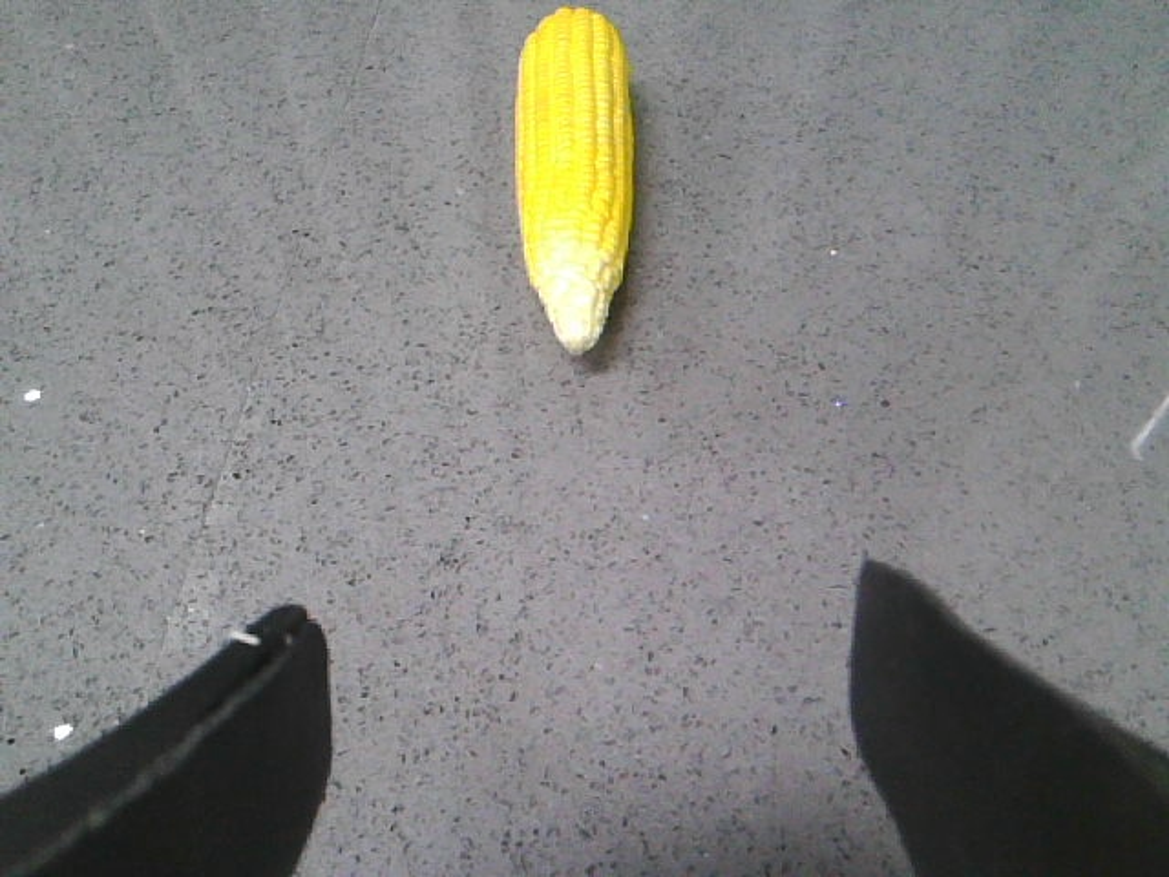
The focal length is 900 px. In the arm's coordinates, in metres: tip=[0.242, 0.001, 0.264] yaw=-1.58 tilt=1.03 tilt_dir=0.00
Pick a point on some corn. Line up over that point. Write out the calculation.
Corn: at (574, 117)
Where the gripper would land: below the image
Error right in the image ≈ -0.007 m
Error up in the image ≈ 0.273 m
Image right, in the arm's axes = (cos(yaw), sin(yaw)) = (cos(-1.58), sin(-1.58)) = (-0.009, -1.000)
Image up, in the arm's axes = (-sin(yaw), cos(yaw)) = (1.000, -0.009)
Move = error right · image right + error up · image up = -0.007 · (-0.009, -1.000) + 0.273 · (1.000, -0.009) = (0.273, 0.005) m
Target = tip + move = (0.242, 0.001) + (0.273, 0.005) = (0.515, 0.006) m
Distance to move = √(0.273² + 0.005²) = 0.273 m
Already lined up (within 0.02 m)? 0.273 ≥ 0.02, so no
